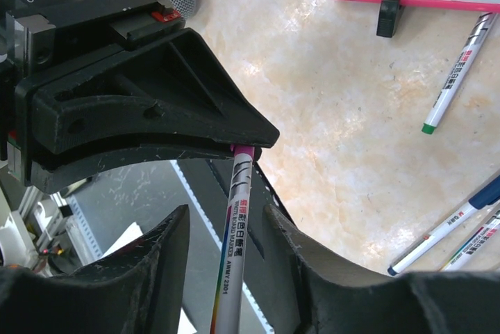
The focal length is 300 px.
[request] Going left to right through the image, is the white blue-capped marker at (457, 219) the first of the magenta cap at (243, 149) and the white blue-capped marker at (457, 219) you would count?
[reply] no
[request] To stop the white blue-capped marker at (457, 219) from being pushed sideways into the magenta cap at (243, 149), which side of the white blue-capped marker at (457, 219) should a stopper go on, right or left, as the camera sees it?
[reply] left
[request] If pixel size alone were used to judge real size, would that method overestimate or underestimate the magenta cap at (243, 149) relative to the white blue-capped marker at (457, 219)?
[reply] overestimate
